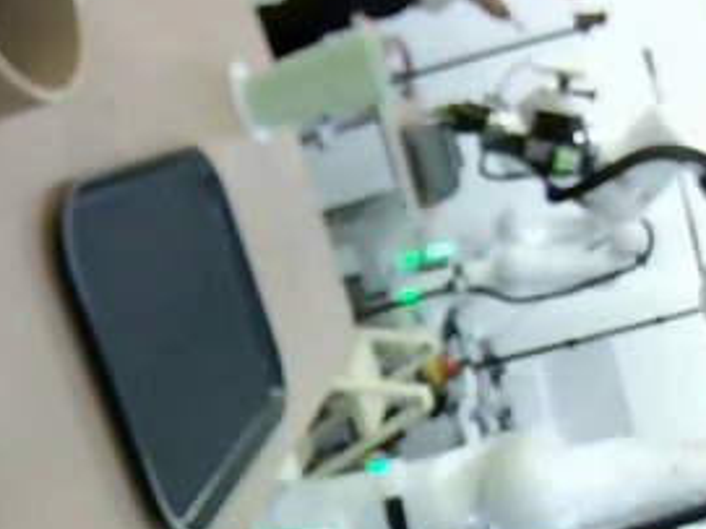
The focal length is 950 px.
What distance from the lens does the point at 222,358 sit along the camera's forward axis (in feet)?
2.61

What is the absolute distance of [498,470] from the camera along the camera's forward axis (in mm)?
1119

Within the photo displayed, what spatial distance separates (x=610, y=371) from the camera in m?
2.98

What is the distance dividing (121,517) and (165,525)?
5.9cm

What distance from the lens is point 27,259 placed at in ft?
1.78

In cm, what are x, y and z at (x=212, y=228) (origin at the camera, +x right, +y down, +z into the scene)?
(-12.6, -3.4, 85.4)

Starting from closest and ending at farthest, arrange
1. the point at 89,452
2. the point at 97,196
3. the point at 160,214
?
the point at 89,452, the point at 97,196, the point at 160,214

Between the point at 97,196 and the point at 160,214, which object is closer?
the point at 97,196

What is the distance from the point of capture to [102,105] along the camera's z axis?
0.71 m

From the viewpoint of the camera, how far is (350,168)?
3.11 m

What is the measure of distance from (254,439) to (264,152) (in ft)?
1.34

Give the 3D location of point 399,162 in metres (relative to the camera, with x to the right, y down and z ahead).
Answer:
(0.129, -0.276, 2.554)

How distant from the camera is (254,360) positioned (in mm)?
873

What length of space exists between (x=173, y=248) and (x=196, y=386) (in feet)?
0.38

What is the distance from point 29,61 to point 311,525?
938mm

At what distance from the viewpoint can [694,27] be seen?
3.65m

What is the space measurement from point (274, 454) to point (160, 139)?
305mm

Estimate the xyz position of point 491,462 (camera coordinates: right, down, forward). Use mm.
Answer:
(171, 237, 1134)

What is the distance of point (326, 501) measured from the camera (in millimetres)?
1184

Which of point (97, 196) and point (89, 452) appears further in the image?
point (97, 196)

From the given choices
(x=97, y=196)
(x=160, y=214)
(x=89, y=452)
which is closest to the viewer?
(x=89, y=452)

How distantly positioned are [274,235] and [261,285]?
10.2 cm
